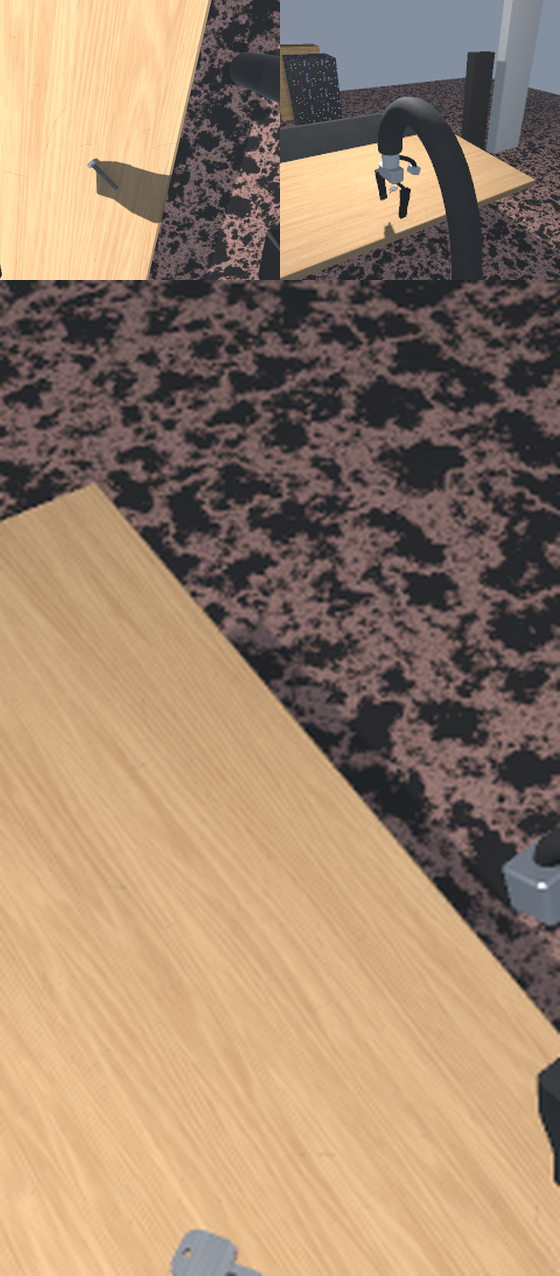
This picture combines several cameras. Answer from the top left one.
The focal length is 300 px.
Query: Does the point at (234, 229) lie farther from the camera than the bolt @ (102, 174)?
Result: Yes
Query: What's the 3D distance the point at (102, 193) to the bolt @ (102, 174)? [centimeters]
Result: Close to 1.6 centimeters.
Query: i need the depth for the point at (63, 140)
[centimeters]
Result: Estimated at 17.6 centimeters.
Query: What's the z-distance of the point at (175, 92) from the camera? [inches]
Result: About 6.6 inches.
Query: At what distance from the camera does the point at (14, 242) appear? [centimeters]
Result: About 19.9 centimeters.
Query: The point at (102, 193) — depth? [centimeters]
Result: About 18.9 centimeters from the camera.
